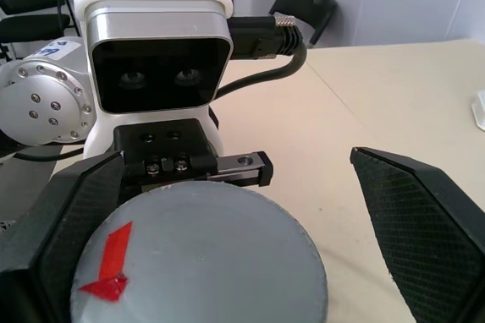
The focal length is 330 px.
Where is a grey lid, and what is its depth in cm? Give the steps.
Pixel: (220, 264)
Opposite edges: (80, 259), (320, 259)
Apparent size = 320 - 80 = 240 px
True size ≈ 5.0 cm
Depth = focal length * true size / apparent size = 330 * 5.0 / 240 = 6.9 cm
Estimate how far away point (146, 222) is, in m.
0.074
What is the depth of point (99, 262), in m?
0.065
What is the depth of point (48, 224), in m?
0.059
